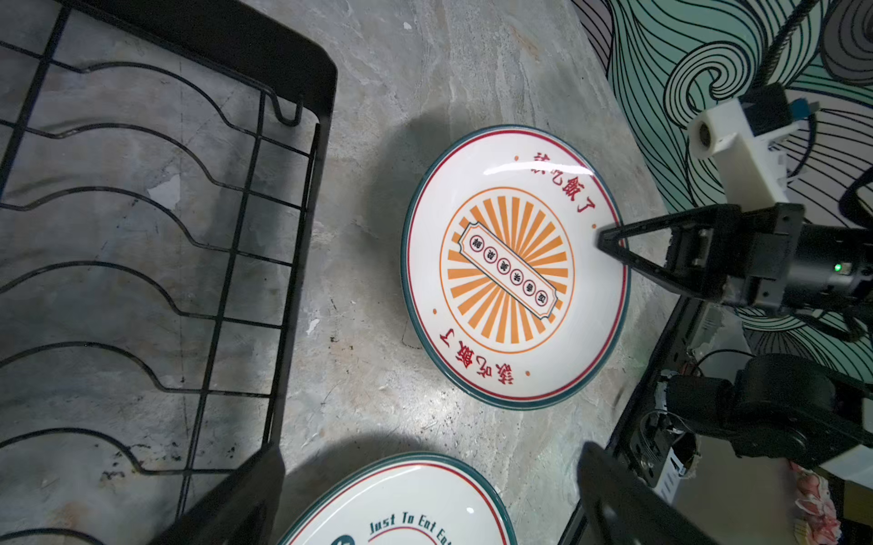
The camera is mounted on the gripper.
1. In which direction and by how much should the end effector translate sideways to align with the round white teal-rimmed ceramic plate located at [516, 294]? Round it.
The sideways correction needed to align the end effector with the round white teal-rimmed ceramic plate located at [516, 294] is 7 cm right.
